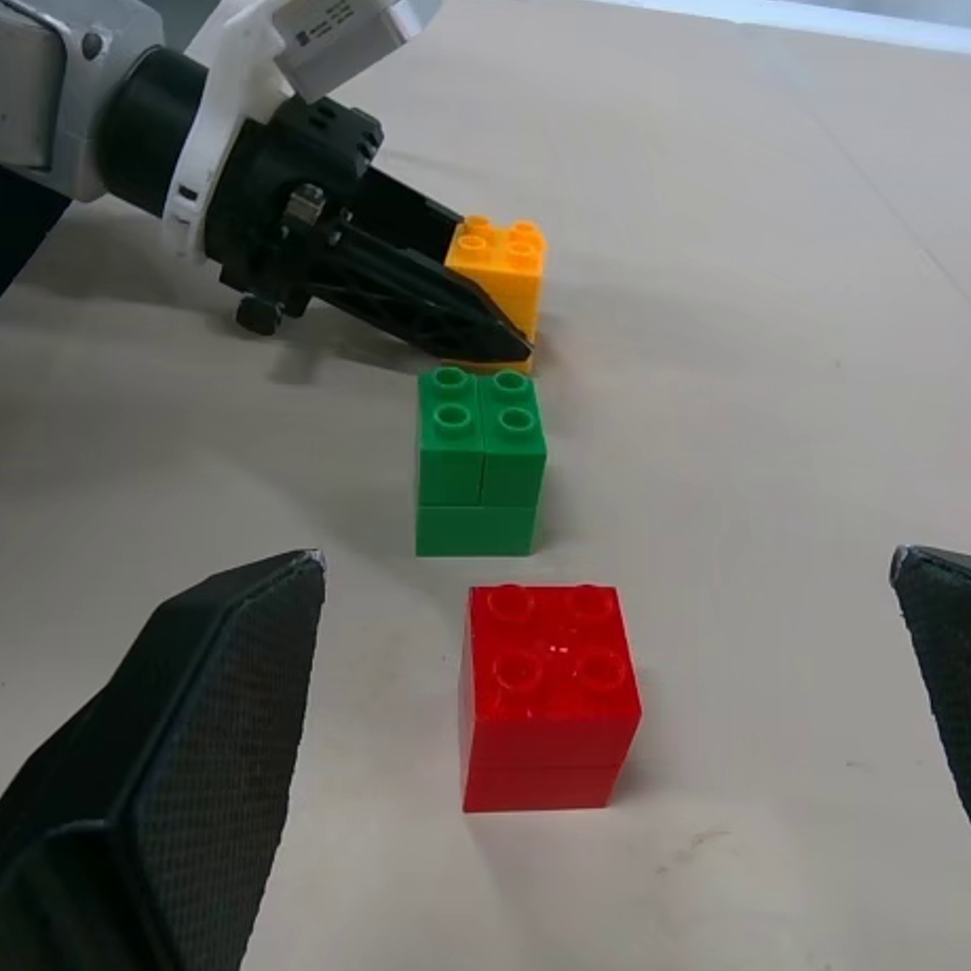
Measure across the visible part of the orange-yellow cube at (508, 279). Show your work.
Real size ≈ 2.7 cm
Edges: (457, 274), (541, 283)
Size in the image = sqrt((541 - 457)^2 + (283 - 274)^2) = 84 px
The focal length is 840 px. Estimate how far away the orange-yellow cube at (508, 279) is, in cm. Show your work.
Distance from the camera = focal length * real size / size in the image = 840 * 2.7 / 84 = 27.0 cm
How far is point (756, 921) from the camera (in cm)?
16.3
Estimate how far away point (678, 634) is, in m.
0.21
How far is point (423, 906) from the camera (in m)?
0.16
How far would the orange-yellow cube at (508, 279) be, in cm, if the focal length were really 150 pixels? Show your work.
Distance from the camera = focal length * real size / size in the image = 150 * 2.7 / 84 = 4.8 cm
